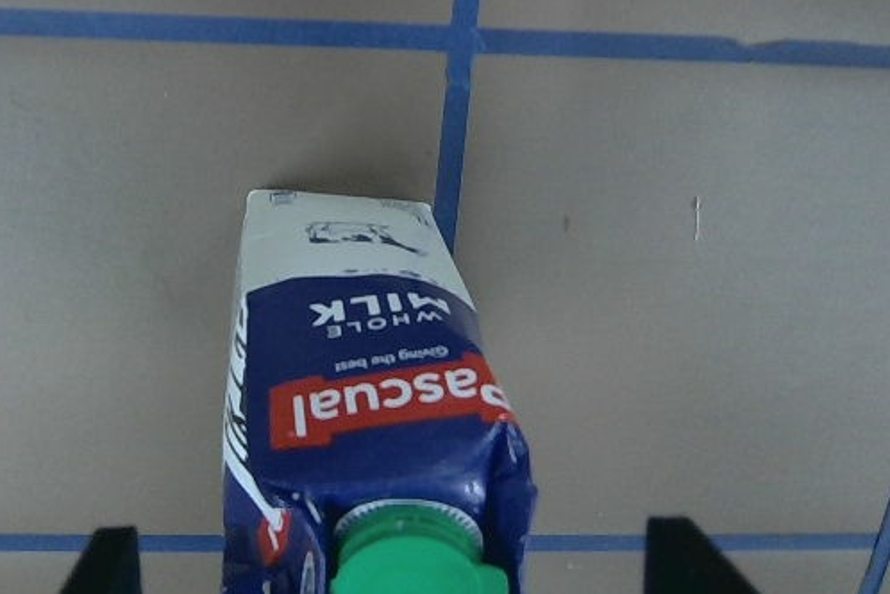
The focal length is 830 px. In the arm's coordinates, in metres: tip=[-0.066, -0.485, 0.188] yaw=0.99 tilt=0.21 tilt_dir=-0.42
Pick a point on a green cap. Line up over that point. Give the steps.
Green cap: at (415, 593)
Where the gripper would land: (387, 538)
Error right in the image ≈ 0.006 m
Error up in the image ≈ -0.013 m
Image right, in the arm's axes = (cos(yaw), sin(yaw)) = (cos(0.99), sin(0.99)) = (0.549, 0.836)
Image up, in the arm's axes = (-sin(yaw), cos(yaw)) = (-0.836, 0.549)
Move = error right × image right + error up × image up = 0.006 × (0.549, 0.836) + (-0.013) × (-0.836, 0.549) = (0.014, -0.002) m
New position = tip + move = (-0.066, -0.485) + (0.014, -0.002) = (-0.052, -0.487) m
Distance to move = √(0.014² + (-0.002)²) = 0.014 m
Lined up to begin with (within 0.02 m)? 0.014 < 0.02, so yes
